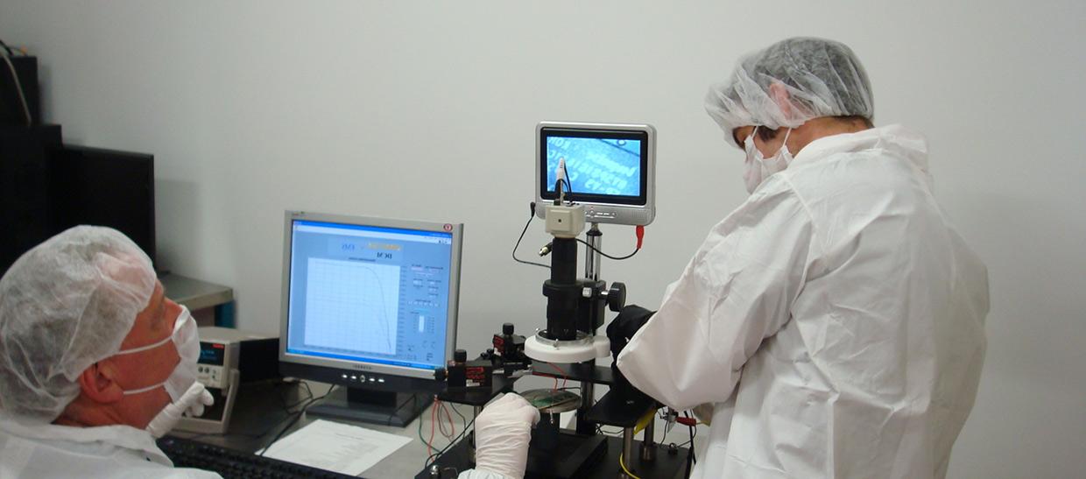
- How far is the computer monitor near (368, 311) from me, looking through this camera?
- 232.1 centimeters
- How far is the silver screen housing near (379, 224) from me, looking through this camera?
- 228.5 centimeters
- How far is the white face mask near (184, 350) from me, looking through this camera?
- 185.9 centimeters
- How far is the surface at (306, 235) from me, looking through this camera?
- 234.9 centimeters
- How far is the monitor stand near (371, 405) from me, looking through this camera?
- 236.3 centimeters
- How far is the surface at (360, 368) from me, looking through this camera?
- 232.7 centimeters
